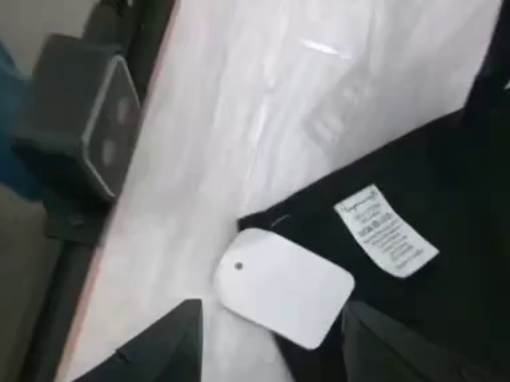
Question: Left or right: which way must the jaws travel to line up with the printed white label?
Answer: right

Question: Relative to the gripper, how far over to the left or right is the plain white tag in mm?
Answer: 9 millimeters to the right

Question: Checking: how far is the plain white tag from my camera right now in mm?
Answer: around 188 millimeters

